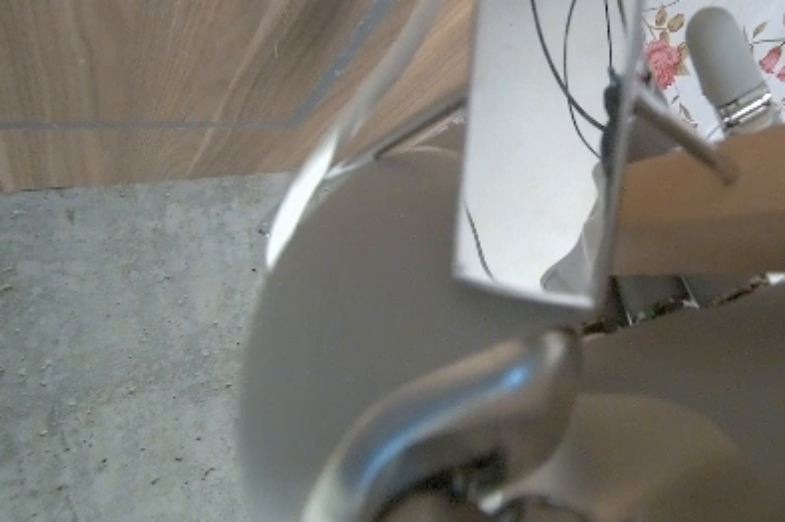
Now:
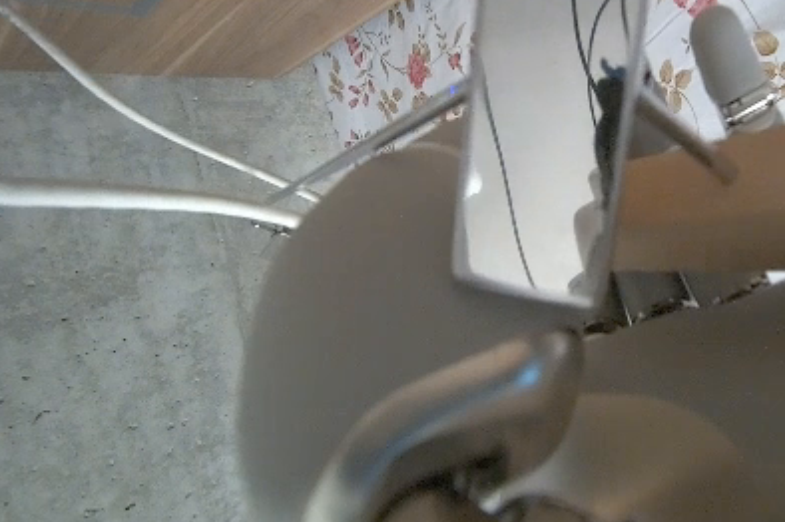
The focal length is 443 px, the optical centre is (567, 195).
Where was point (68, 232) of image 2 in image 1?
[232, 309]
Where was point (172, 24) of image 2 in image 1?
[316, 130]
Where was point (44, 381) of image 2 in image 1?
[211, 441]
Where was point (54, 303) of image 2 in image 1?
[220, 372]
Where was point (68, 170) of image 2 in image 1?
[234, 256]
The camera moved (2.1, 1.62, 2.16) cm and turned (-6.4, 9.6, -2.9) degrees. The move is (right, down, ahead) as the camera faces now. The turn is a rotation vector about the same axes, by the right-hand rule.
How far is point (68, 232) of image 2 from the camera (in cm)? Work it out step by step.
Match in image 1: (232, 309)
Lens distortion: small, but non-square pixels can throw off triangulation
Estimated depth ≈ 59.9 cm
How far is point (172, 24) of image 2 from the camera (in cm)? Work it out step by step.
Match in image 1: (316, 130)
Lens distortion: small, but non-square pixels can throw off triangulation
Estimated depth ≈ 56.1 cm
